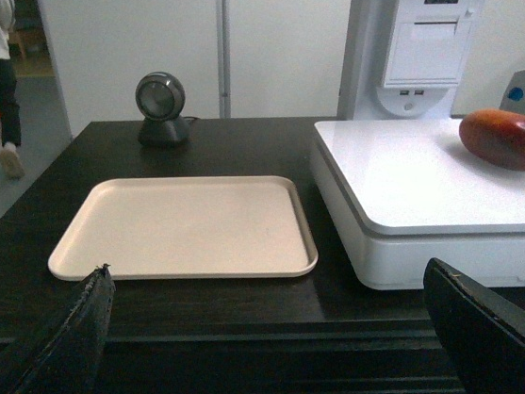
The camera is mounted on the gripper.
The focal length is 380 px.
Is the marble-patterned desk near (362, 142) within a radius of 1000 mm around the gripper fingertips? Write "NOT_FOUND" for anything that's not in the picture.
NOT_FOUND
